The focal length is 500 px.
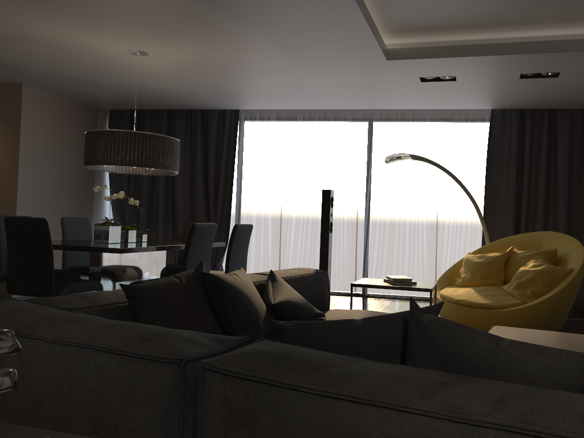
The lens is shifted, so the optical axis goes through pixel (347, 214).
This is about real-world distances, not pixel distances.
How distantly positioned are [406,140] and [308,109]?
147 cm

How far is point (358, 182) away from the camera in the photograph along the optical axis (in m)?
6.98

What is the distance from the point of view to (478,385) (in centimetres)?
100

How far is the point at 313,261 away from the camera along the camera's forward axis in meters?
7.04

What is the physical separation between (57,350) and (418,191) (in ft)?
19.3

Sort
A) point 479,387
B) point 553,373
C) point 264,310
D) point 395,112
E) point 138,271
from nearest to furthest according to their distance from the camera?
point 479,387, point 553,373, point 264,310, point 138,271, point 395,112

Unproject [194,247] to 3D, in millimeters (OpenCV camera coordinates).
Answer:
(-1191, 263, 3904)

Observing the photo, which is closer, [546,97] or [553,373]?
[553,373]

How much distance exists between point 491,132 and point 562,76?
1595mm

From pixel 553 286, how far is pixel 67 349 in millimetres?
3819

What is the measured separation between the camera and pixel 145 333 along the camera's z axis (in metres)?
1.32

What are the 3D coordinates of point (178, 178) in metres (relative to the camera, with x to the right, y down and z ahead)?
(-2.42, -0.51, 7.17)

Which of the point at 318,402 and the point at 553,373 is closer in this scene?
the point at 318,402

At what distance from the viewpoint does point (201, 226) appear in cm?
393

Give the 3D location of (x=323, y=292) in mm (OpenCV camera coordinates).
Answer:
(-168, 546, 3476)

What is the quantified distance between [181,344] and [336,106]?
5.48 m

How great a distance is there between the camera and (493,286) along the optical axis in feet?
15.3

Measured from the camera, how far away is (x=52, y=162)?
6.34 metres

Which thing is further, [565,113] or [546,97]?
[565,113]

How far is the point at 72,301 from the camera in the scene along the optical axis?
1870 millimetres

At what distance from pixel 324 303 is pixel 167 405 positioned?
93.3 inches

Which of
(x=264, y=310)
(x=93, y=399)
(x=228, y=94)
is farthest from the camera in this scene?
(x=228, y=94)

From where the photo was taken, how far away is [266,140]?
7.24 m
